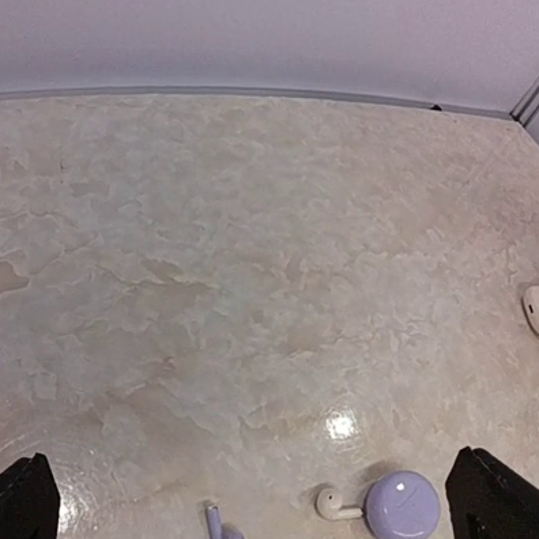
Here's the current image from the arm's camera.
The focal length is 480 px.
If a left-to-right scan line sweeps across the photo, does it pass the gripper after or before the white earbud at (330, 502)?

Before

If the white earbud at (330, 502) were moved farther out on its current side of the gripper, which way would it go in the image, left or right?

Right

